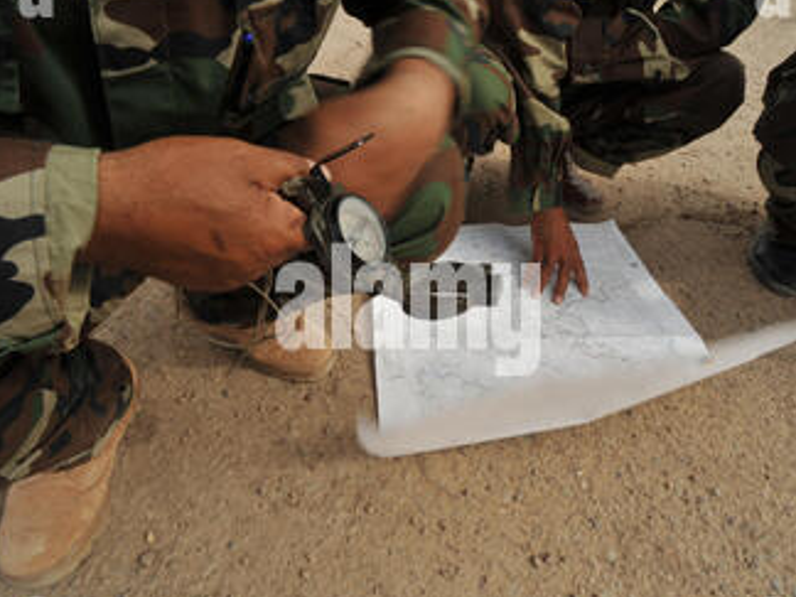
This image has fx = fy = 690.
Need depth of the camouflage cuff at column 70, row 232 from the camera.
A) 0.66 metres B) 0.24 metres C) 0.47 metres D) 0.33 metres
C) 0.47 metres

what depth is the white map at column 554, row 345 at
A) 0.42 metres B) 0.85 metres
B) 0.85 metres

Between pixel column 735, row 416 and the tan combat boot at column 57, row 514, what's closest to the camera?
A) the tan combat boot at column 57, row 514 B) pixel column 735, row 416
A) the tan combat boot at column 57, row 514

